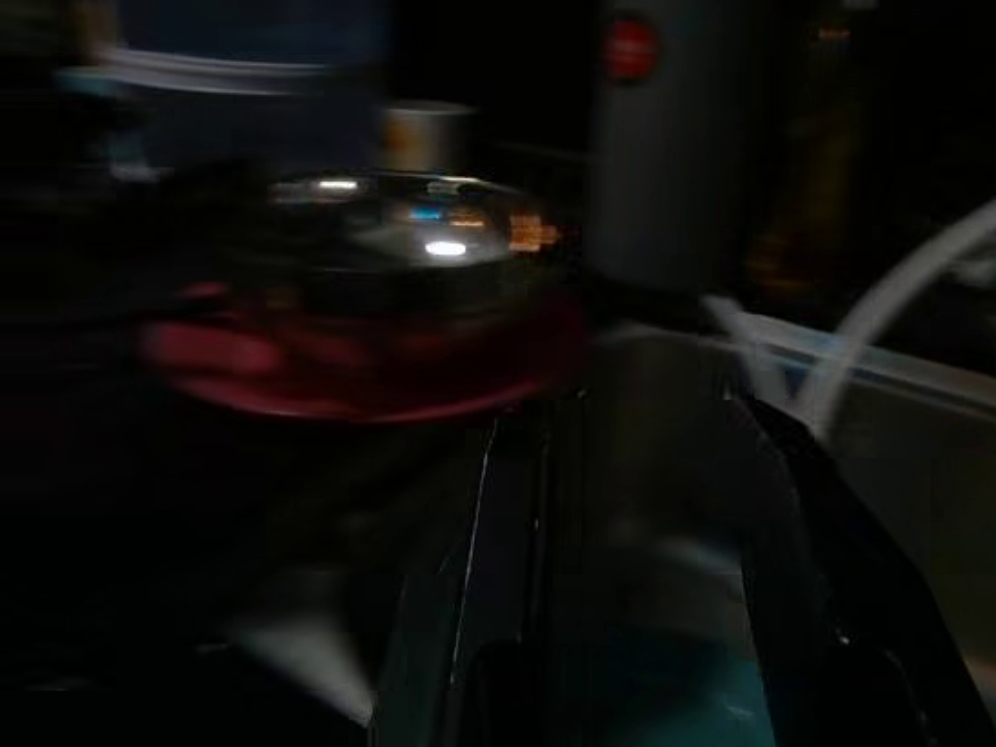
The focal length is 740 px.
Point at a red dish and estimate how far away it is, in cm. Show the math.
Pixel: (224, 362)
Edges: (164, 377), (581, 354)
Size in the image = sqrt((581 - 164)^2 + (377 - 354)^2) = 418 px
True size: about 18.5 cm
Distance from the camera = focal length * true size / size in the image = 740 * 18.5 / 418 = 32.8 cm
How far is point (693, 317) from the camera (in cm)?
51.4
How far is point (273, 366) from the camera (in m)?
0.30
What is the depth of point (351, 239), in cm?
37.6
